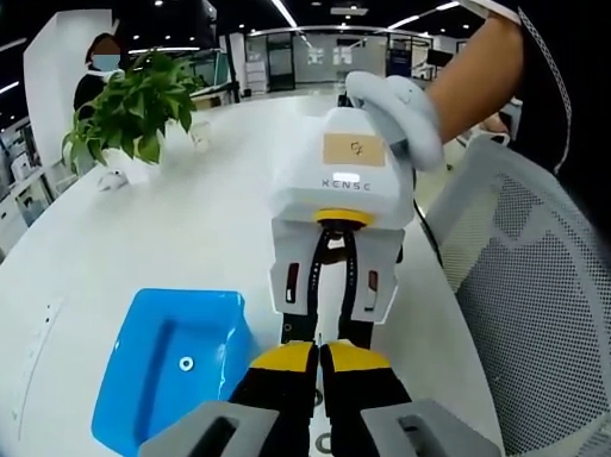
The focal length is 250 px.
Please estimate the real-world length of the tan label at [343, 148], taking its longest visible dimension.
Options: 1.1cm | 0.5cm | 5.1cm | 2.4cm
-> 2.4cm
